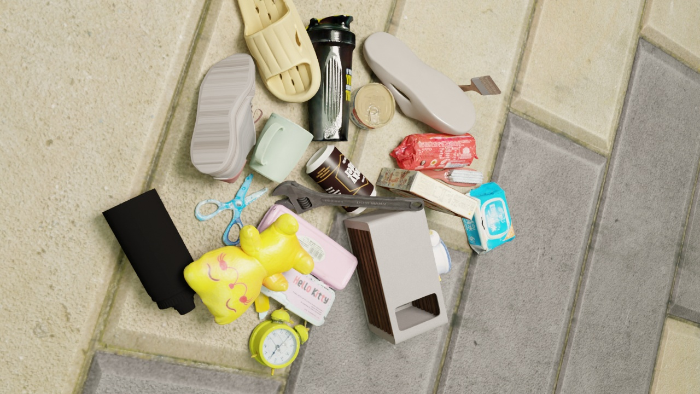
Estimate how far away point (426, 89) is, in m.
0.956
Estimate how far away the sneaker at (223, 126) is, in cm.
85.5
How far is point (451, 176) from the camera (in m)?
1.034
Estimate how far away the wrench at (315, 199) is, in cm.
89.9
